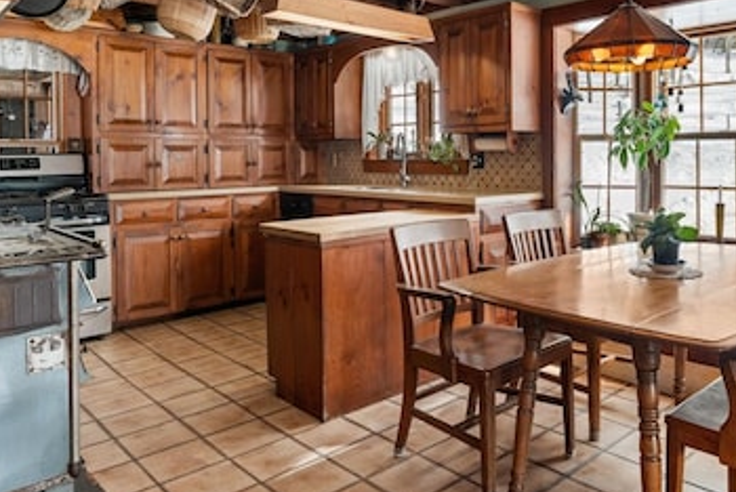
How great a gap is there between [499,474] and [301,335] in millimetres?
1159

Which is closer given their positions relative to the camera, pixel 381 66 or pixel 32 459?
pixel 32 459

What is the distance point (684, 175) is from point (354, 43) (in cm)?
288

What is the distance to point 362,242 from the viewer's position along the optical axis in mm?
3116

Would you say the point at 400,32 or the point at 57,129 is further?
the point at 57,129

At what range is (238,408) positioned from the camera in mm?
3334

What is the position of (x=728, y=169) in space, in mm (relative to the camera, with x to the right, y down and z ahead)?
(2149, -444, 3429)

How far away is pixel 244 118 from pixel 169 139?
667mm

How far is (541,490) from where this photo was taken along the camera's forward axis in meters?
2.38

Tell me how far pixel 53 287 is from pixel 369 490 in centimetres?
131

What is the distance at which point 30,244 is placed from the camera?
2.45m

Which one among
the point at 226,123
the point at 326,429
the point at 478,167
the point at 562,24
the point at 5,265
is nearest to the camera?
the point at 5,265

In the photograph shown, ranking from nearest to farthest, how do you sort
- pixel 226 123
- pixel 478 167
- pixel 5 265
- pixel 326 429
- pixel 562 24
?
pixel 5 265 → pixel 326 429 → pixel 562 24 → pixel 478 167 → pixel 226 123

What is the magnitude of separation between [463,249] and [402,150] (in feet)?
7.69

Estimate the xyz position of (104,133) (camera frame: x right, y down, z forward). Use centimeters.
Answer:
(-193, -87, 497)

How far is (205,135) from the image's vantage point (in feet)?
17.8

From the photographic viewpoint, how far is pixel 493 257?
12.8 ft

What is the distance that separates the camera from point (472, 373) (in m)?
2.32

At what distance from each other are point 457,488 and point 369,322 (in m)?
0.98

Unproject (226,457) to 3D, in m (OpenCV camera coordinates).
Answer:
(-0.56, 0.85, 2.85)

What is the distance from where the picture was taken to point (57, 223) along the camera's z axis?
441 centimetres

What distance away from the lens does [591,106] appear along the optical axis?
4027mm

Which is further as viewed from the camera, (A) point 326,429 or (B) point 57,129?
(B) point 57,129
